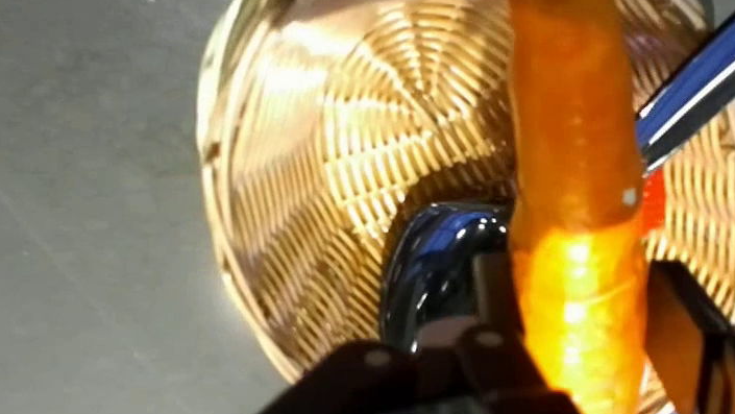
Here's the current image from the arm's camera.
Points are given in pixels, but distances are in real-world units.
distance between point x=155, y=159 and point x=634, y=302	270 mm.
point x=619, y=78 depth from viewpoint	145 mm.
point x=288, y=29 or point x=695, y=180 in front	Point x=288, y=29.
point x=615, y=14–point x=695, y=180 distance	122 mm.
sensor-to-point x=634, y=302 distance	155 mm.
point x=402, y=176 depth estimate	268 mm.
